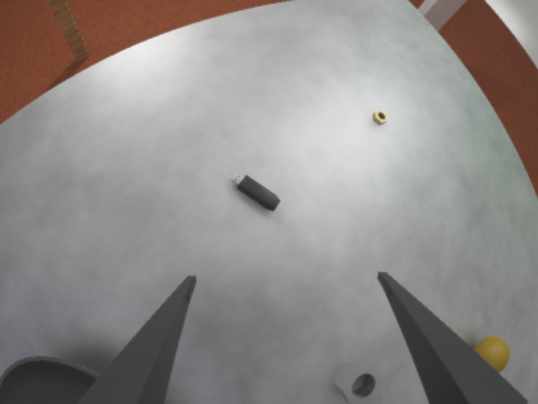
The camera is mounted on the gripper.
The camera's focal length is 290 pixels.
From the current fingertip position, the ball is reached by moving 20.4 cm right, 10.6 cm down and 0.0 cm forward.
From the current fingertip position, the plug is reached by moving 1.9 cm left, 2.5 cm up and 7.2 cm forward.
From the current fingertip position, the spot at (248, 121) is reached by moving 2.7 cm left, 7.4 cm up and 11.3 cm forward.
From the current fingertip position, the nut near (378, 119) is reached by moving 9.3 cm right, 7.7 cm up and 13.5 cm forward.
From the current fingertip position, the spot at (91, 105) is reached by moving 16.6 cm left, 10.1 cm up and 10.0 cm forward.
